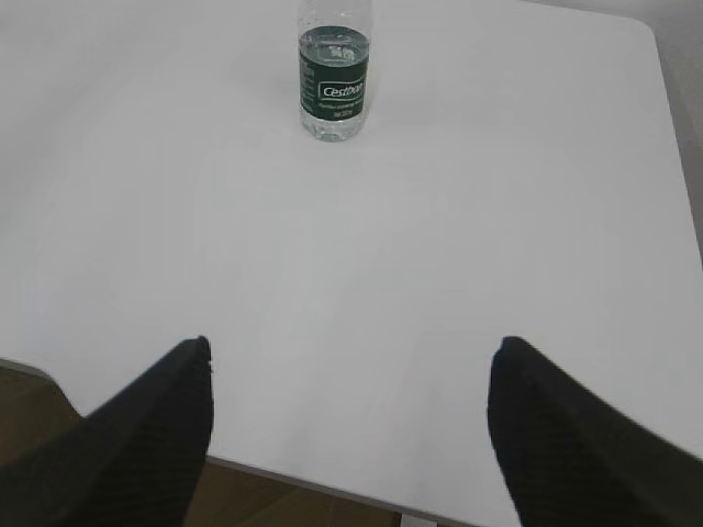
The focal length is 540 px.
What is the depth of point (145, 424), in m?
0.088
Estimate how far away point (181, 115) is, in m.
0.504
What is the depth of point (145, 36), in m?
0.577
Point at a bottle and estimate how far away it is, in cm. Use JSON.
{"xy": [332, 81], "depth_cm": 44.1}
